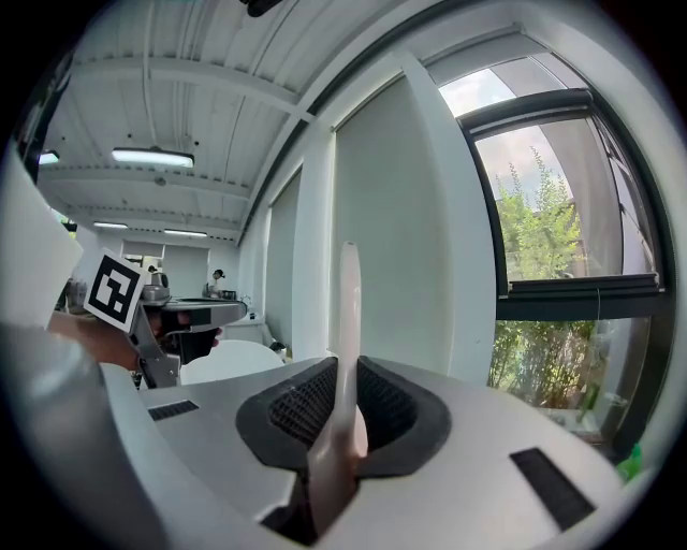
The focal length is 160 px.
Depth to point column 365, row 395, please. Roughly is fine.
9 cm
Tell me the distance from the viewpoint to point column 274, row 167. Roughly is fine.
191 cm
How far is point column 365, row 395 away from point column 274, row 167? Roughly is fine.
262 cm
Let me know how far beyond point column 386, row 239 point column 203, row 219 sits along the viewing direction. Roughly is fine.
240 cm
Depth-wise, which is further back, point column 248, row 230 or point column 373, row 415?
point column 248, row 230
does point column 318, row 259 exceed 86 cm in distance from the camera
yep
